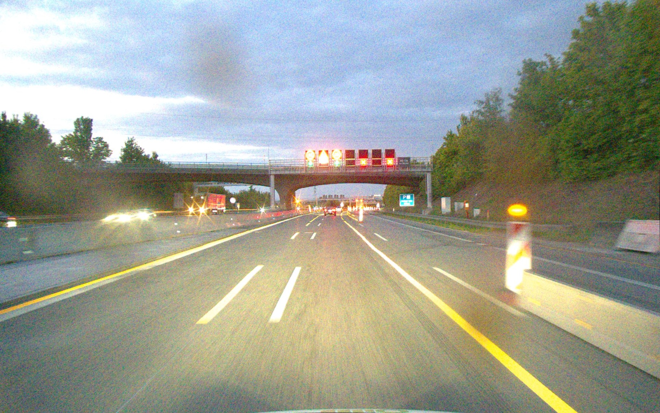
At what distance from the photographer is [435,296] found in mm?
9577

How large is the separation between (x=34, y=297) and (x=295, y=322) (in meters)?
4.58

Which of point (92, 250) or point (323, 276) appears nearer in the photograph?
point (323, 276)

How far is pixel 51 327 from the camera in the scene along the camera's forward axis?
6864 mm

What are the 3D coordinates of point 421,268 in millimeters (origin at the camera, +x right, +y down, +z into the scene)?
(2162, 1555, 13933)

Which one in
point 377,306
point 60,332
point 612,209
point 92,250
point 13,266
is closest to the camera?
point 60,332

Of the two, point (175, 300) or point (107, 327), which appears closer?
point (107, 327)

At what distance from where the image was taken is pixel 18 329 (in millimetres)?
6739

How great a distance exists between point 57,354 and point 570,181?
39088 mm

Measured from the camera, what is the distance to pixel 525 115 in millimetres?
57233

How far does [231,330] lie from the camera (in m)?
6.82

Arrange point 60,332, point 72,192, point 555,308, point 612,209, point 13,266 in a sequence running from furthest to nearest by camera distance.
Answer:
1. point 72,192
2. point 612,209
3. point 13,266
4. point 555,308
5. point 60,332

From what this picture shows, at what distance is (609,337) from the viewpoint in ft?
19.4

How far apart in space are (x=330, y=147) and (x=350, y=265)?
61.6 metres

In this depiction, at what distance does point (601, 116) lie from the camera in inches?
1466

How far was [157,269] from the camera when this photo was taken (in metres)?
13.2

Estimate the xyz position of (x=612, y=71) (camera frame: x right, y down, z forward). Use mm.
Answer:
(16354, -7382, 32725)

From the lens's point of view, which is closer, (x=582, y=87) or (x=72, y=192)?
(x=582, y=87)

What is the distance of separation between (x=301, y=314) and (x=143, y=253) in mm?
10242

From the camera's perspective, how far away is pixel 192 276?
38.9 feet

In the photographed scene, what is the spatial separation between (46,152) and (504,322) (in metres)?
76.6

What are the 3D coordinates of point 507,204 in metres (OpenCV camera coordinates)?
(14.32, 0.09, 46.23)

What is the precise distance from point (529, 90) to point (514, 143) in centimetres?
1381
